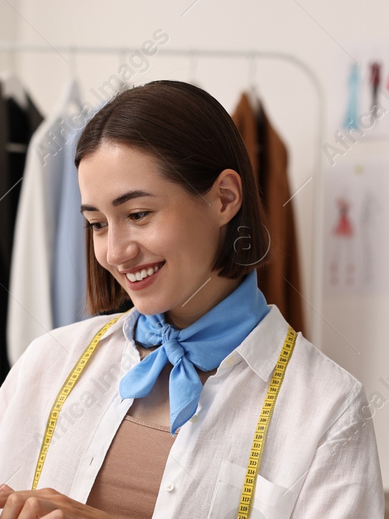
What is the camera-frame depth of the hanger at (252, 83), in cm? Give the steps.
Opposite edges: (250, 54), (254, 111)
Real size parallel to the image plane ≈ 15.4 cm
Size in pixels = √((254 − 250)² + (111 − 54)²) = 57 px
Focal length ≈ 1050 px
Distance = focal length × real size / size in pixels = 1050 × 15.4 / 57 = 283.7 cm
